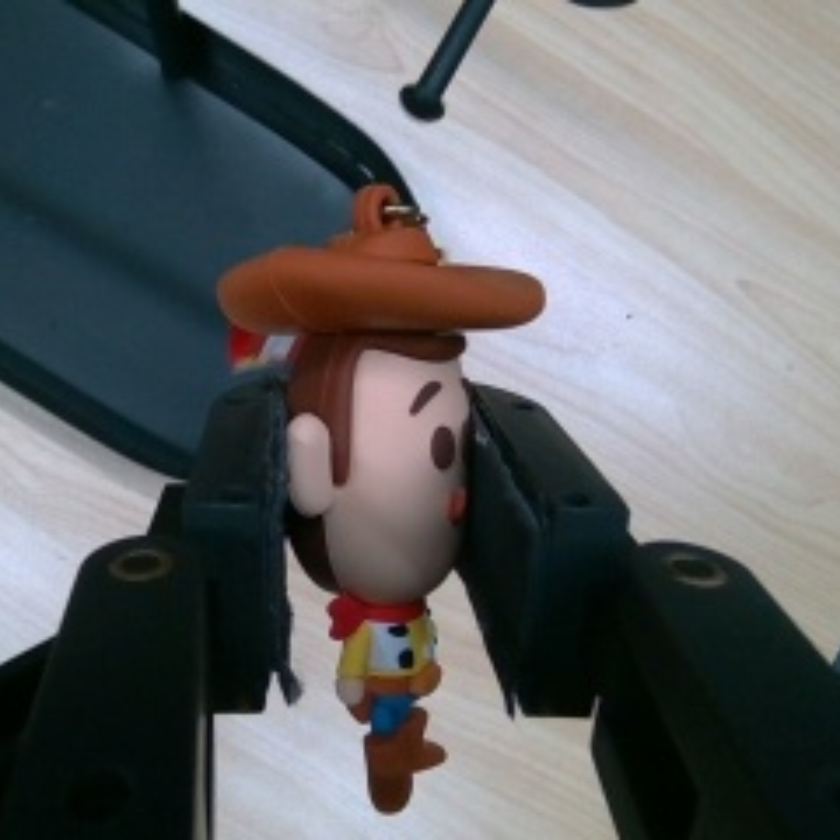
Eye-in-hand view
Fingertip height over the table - 20.5 cm
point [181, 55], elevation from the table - 1.5 cm
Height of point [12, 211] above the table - 0.0 cm
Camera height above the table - 31.7 cm
